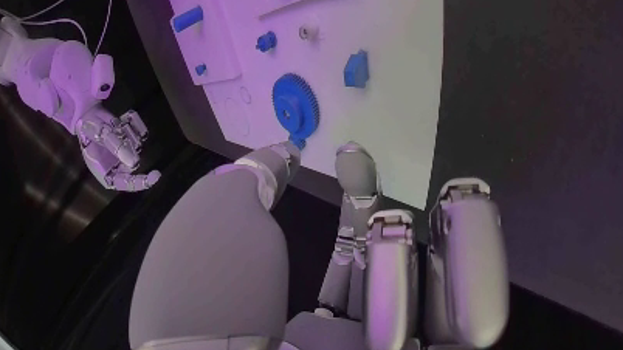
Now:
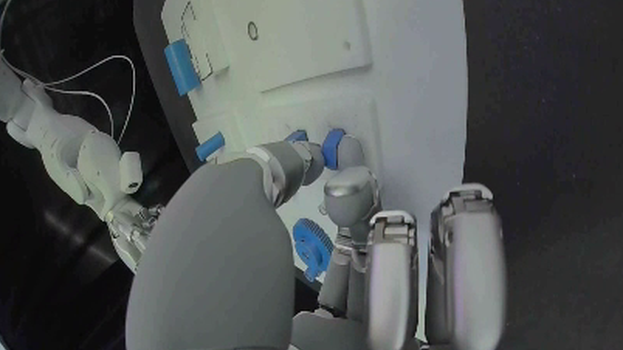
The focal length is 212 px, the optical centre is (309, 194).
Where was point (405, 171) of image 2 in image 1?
out of view
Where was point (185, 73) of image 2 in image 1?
out of view
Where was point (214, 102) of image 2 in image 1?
out of view
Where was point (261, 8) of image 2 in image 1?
out of view
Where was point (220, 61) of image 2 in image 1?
out of view
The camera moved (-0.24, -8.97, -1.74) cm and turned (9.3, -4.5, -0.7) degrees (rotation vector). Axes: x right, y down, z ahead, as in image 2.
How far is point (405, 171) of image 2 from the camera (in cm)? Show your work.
In image 1: out of view, so can't triangulate
Depth by eye ≈ 13.1 cm
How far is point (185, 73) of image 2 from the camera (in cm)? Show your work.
In image 1: out of view, so can't triangulate
Depth by eye ≈ 23.4 cm
